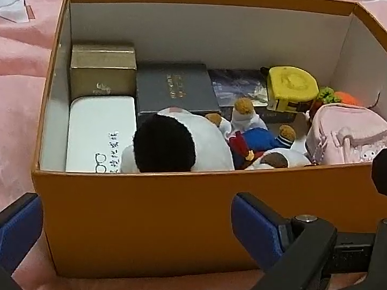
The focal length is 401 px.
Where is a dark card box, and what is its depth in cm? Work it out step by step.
Location: (174, 89)
Opposite edges: (136, 93), (211, 83)
Apparent size = sqrt((211 - 136)**2 + (93 - 83)**2) = 76 px
Physical size ~ 7.2 cm
Distance = focal length * physical size / apparent size = 401 * 7.2 / 76 = 38.0 cm
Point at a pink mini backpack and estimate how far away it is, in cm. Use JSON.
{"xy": [353, 135], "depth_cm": 28.4}
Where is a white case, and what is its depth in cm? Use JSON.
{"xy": [100, 133], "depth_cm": 32.1}
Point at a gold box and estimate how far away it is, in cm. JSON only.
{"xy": [103, 68], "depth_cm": 33.9}
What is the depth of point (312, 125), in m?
0.307
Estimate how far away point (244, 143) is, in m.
0.291
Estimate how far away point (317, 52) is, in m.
0.389
